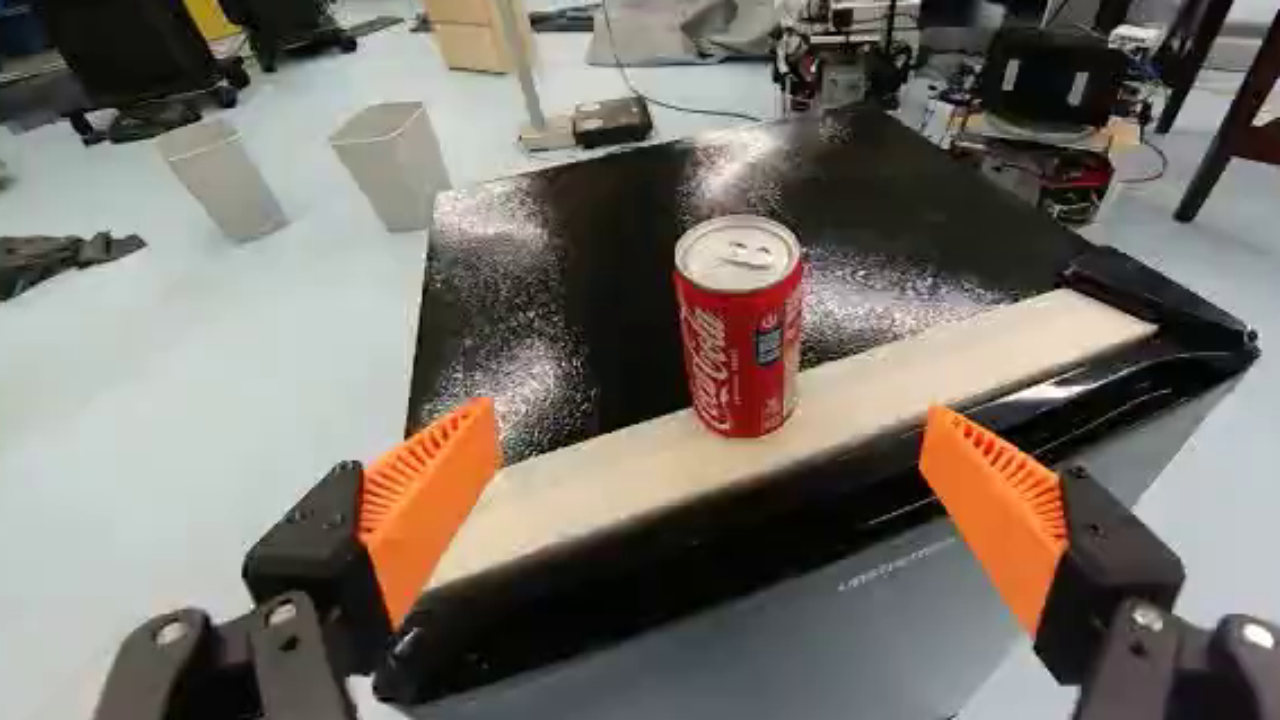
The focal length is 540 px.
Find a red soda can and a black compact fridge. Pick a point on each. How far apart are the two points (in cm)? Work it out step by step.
Red soda can: at (739, 341), depth: about 23.6 cm
Black compact fridge: at (538, 296), depth: about 38.9 cm
Difference across the image: about 13.9 cm
Depth difference = 38.9 - 23.6 = 15.3 cm
Distance = sqrt(difference across the image^2 + depth difference^2) = sqrt(13.9^2 + 15.3^2) = 20.7 cm
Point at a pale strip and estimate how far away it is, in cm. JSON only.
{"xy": [560, 508], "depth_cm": 26.6}
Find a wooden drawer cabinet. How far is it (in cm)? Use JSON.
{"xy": [472, 21], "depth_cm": 316.7}
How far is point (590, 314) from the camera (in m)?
0.37
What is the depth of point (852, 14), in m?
2.13
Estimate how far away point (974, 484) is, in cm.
14.9
